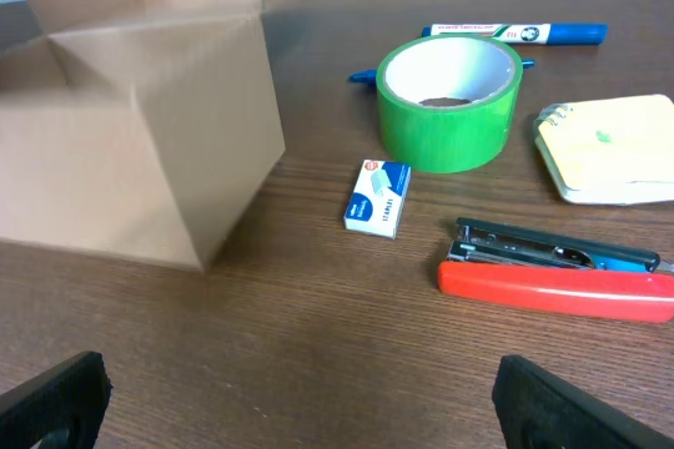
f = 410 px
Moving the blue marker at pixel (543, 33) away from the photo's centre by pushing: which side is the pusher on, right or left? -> left
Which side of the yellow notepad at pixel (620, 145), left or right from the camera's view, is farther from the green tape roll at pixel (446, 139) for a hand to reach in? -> right
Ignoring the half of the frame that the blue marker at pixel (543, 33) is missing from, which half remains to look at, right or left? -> right
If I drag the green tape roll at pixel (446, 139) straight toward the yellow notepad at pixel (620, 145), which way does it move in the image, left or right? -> right
